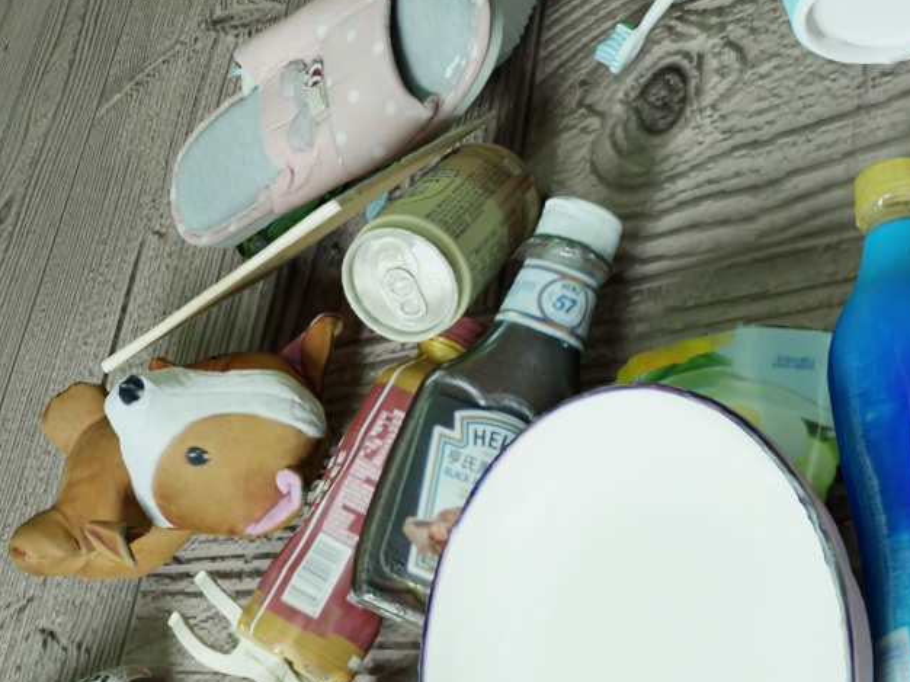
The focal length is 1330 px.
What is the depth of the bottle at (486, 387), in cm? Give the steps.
Edges: (615, 216), (357, 601)
Physical size ≈ 19.7 cm
Apparent size = √((615 - 357)² + (601 - 216)²) = 463 px
Distance from the camera = focal length × physical size / apparent size = 1330 × 19.7 / 463 = 56.6 cm
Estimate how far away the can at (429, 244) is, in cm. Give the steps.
Edges: (360, 321), (521, 159)
Physical size ≈ 10.6 cm
Apparent size = √((521 - 360)² + (321 - 159)²) = 228 px
Distance from the camera = focal length × physical size / apparent size = 1330 × 10.6 / 228 = 61.8 cm
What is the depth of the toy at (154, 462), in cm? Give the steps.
Edges: (12, 561), (339, 319)
Physical size ≈ 21.7 cm
Apparent size = √((339 - 12)² + (561 - 319)²) = 407 px
Distance from the camera = focal length × physical size / apparent size = 1330 × 21.7 / 407 = 70.9 cm
